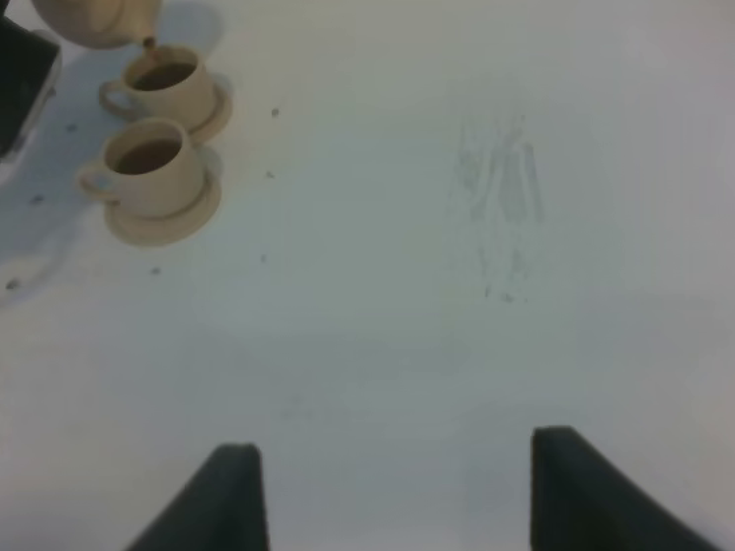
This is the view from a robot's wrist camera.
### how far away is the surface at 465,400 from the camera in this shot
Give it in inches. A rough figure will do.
~16 inches.

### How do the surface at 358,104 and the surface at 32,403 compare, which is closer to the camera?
The surface at 32,403.

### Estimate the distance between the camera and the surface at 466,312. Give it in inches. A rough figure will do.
~18 inches.

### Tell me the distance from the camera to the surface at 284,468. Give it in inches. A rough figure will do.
~16 inches.

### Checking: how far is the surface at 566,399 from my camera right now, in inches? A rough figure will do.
~16 inches.

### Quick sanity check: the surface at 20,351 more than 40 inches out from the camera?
No.

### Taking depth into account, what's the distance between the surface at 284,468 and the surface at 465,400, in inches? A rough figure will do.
~4 inches.

